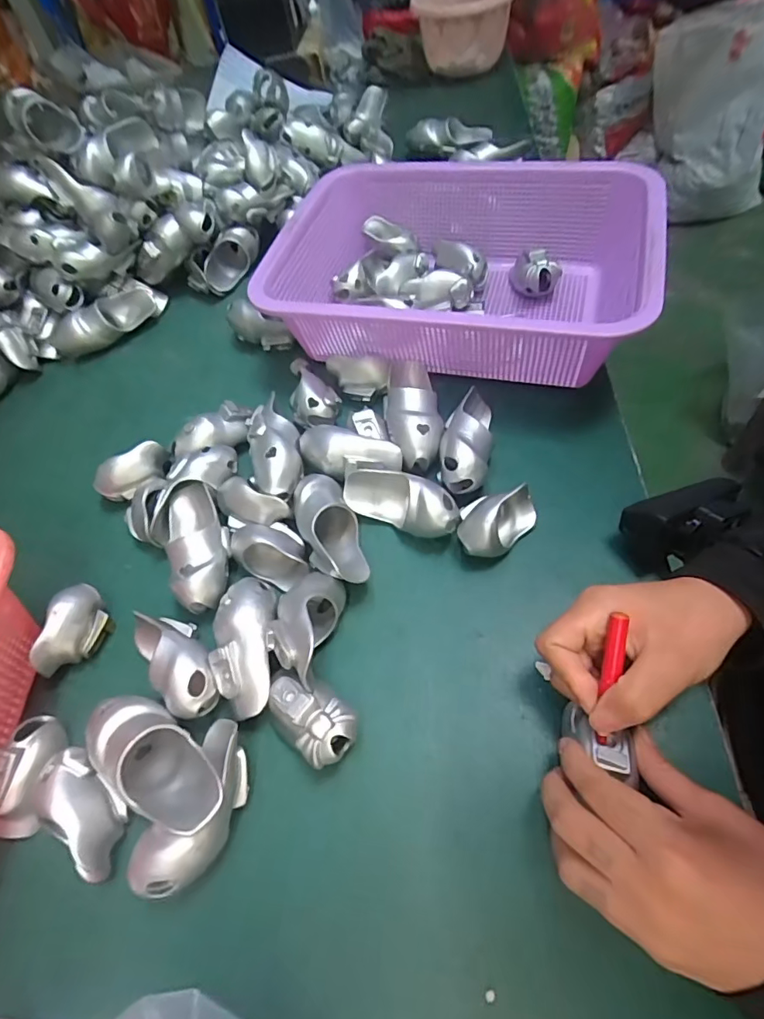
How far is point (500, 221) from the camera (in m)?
0.391
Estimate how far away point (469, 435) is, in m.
0.347
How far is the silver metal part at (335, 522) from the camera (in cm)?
33.8
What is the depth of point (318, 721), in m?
0.261
